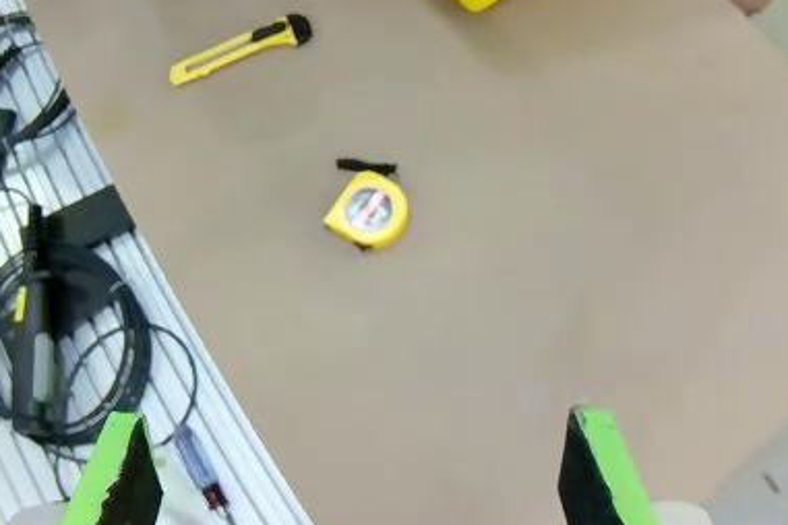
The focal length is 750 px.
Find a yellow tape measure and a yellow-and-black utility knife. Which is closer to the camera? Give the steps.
Yellow tape measure: at (373, 213), depth ≈ 61.6 cm
Yellow-and-black utility knife: at (290, 32), depth ≈ 70.6 cm
Depths: 61.6 < 70.6
Closer: yellow tape measure
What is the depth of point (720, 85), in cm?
63.5
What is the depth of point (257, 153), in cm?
67.6
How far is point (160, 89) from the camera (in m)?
0.718
